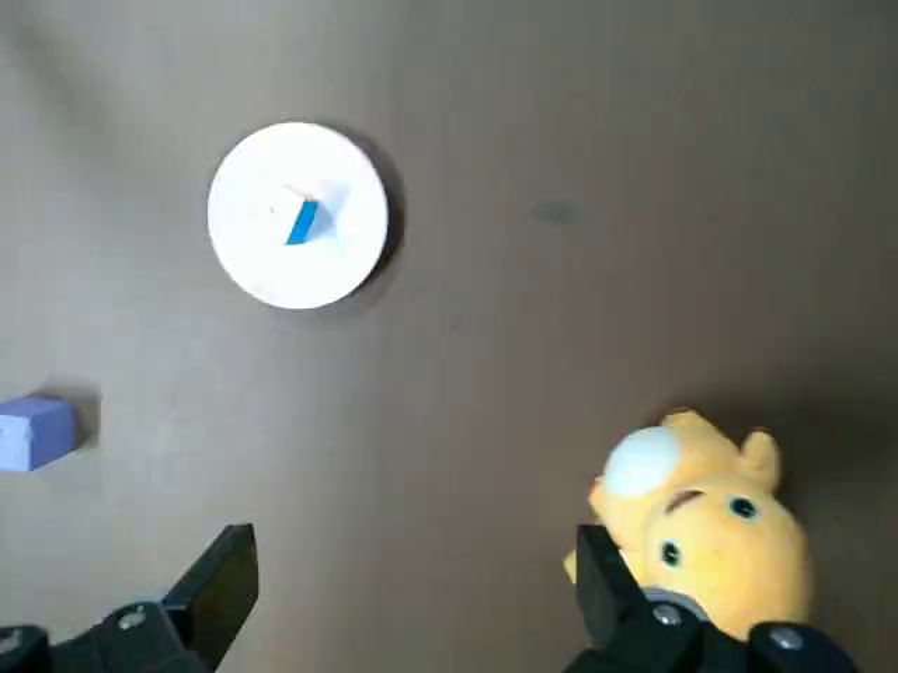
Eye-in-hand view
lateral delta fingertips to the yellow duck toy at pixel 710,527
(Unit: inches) 7.4 inches right
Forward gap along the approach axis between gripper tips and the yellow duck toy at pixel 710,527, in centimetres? 21.0 centimetres
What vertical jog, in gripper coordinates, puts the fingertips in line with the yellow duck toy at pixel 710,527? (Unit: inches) 4.0 inches down
